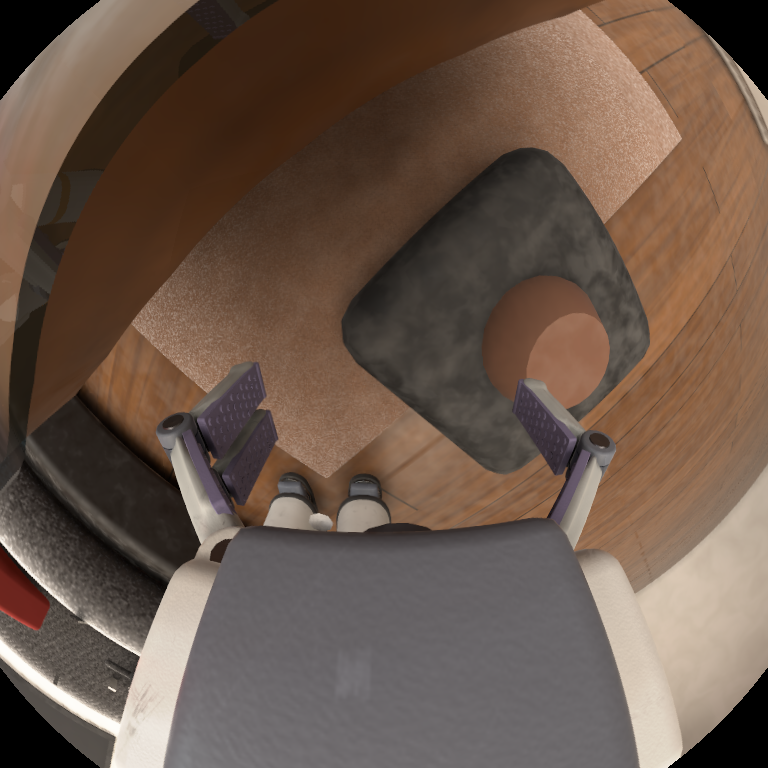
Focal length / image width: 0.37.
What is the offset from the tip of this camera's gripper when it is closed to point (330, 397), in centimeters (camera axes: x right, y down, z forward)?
(-10.1, 1.7, 38.4)

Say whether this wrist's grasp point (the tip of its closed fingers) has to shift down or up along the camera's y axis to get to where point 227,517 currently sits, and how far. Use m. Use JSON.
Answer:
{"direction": "down", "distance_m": 0.023}

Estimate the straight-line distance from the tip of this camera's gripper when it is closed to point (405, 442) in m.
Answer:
0.46

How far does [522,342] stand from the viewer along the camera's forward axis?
279 millimetres

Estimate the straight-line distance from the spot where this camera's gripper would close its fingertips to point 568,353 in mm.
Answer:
244

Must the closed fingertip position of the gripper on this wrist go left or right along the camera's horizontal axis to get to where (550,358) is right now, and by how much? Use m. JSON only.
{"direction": "right", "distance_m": 0.175}

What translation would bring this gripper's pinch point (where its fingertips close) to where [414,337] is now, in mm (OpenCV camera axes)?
(32, -62, 205)

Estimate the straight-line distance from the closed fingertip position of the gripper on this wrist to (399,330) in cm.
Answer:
21.3

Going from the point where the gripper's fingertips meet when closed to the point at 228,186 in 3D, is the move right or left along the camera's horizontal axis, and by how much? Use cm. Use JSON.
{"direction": "left", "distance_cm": 4.0}

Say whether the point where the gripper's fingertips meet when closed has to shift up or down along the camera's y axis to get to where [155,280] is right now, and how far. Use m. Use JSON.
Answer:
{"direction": "up", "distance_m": 0.037}

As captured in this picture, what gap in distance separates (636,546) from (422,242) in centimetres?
186.0

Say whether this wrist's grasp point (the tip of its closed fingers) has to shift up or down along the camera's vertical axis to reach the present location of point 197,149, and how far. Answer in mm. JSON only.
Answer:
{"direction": "up", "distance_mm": 46}

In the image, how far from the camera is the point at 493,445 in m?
0.41

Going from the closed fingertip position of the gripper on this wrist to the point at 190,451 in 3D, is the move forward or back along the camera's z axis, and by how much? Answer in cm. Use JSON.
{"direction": "back", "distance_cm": 6.6}

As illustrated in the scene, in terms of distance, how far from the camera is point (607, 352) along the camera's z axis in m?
0.27

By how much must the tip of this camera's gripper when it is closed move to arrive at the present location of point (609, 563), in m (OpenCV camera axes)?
(0.034, 0.023, -0.102)

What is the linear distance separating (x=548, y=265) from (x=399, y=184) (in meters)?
0.24

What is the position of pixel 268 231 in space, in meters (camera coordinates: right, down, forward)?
(-0.180, -0.238, 0.381)

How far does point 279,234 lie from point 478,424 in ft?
1.36

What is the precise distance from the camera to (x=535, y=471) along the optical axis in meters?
0.62
